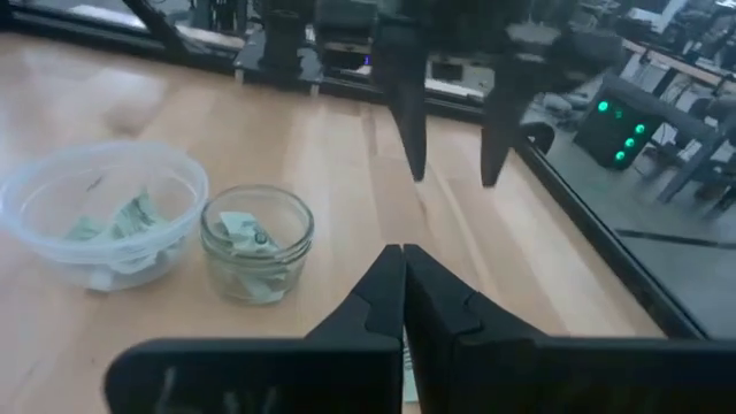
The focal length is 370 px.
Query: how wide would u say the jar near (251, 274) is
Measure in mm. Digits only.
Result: 64
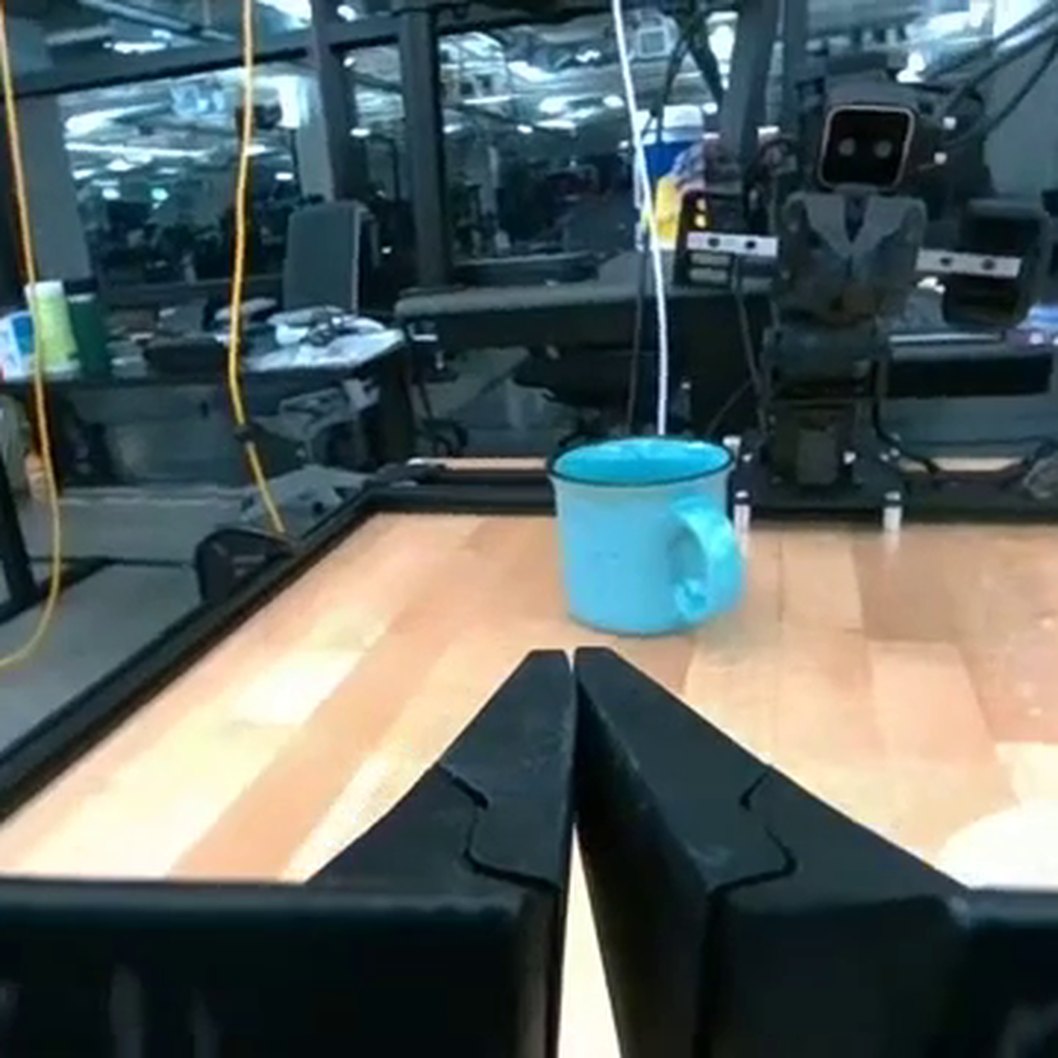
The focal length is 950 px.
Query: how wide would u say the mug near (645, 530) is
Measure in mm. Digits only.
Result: 97
